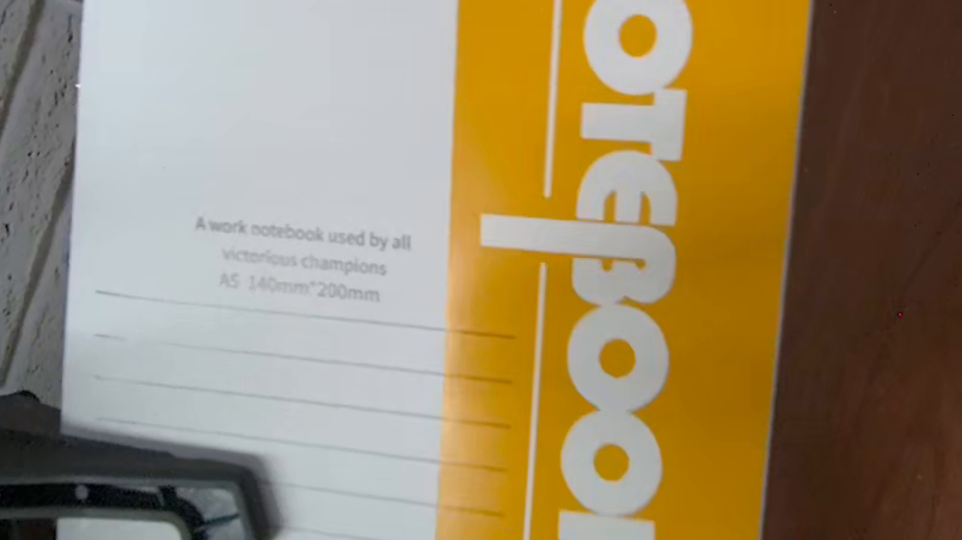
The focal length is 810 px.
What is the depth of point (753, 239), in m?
0.136
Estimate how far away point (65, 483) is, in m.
0.154
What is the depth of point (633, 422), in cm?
14.3
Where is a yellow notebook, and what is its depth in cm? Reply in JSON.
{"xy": [448, 8], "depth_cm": 14.3}
